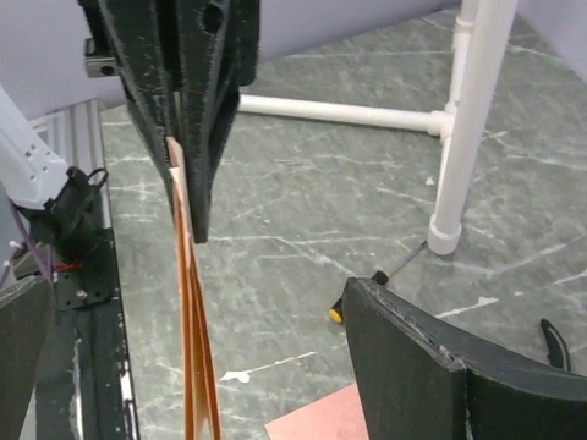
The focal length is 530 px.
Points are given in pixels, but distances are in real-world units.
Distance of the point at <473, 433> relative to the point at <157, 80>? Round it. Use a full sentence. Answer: The point at <473, 433> lies at a distance from the point at <157, 80> of about 15 centimetres.
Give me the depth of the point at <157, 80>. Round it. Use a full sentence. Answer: The distance from the camera to the point at <157, 80> is 18 centimetres.
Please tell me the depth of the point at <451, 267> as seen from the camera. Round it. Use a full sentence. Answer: The scene depth at the point at <451, 267> is 67 centimetres.
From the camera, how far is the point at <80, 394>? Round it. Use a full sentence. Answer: Along the camera's viewing axis, the point at <80, 394> is 60 centimetres out.
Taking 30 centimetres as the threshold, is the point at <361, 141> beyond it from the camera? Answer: yes
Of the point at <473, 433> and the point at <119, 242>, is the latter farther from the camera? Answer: yes
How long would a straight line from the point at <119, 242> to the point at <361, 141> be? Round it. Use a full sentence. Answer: The point at <119, 242> and the point at <361, 141> sit about 37 centimetres from each other.
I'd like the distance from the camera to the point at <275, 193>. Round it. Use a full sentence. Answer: In this image, the depth of the point at <275, 193> is roughly 75 centimetres.
